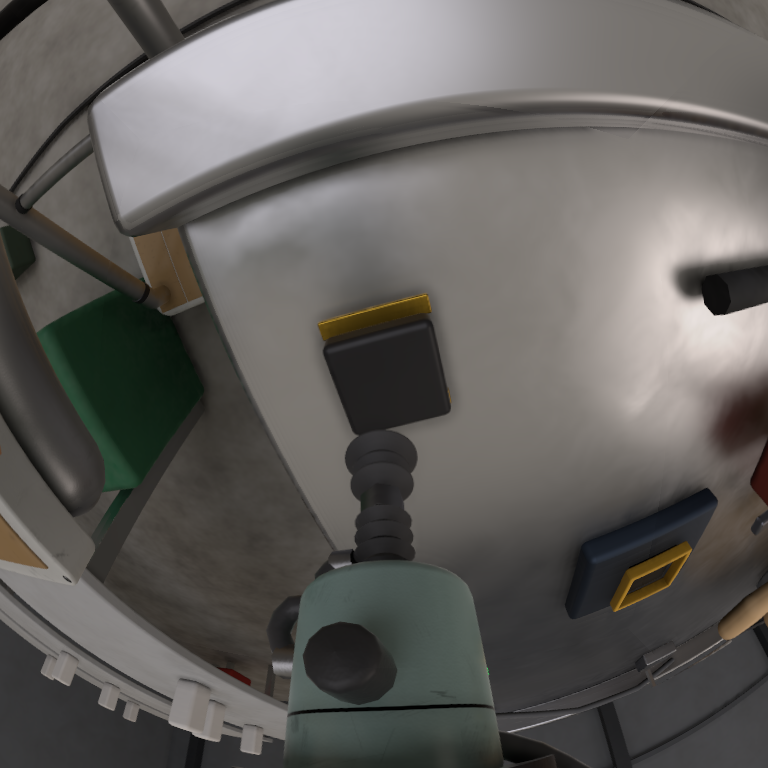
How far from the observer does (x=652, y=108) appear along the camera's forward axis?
85 mm

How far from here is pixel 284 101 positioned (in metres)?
0.09

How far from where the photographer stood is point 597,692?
0.71 metres

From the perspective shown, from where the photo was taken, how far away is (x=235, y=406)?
3.890 feet

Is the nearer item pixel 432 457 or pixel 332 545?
pixel 432 457

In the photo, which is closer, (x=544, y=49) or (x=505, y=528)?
(x=544, y=49)

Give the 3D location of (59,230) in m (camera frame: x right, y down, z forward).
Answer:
(-0.633, -0.299, 0.457)

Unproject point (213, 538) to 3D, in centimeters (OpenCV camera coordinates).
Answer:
(-84.4, 76.5, 154.4)

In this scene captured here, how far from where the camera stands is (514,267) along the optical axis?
166 mm

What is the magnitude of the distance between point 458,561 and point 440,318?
21.2cm

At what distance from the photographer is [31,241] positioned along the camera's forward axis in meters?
0.83

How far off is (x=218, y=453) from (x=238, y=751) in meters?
4.91

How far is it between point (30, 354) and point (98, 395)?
2.395 feet

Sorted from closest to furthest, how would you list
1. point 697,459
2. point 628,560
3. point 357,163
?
point 357,163 < point 697,459 < point 628,560

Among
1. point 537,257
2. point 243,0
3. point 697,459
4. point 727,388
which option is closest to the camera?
point 537,257

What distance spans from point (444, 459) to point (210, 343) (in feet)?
3.46

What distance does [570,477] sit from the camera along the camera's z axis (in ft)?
0.78

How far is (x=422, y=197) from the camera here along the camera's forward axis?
0.15m

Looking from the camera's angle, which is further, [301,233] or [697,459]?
[697,459]

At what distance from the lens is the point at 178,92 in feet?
0.27

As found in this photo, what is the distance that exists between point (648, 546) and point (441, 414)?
0.28 meters

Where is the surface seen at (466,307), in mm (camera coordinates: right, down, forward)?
(41, -38, 176)

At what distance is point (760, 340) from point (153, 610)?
11.148 feet
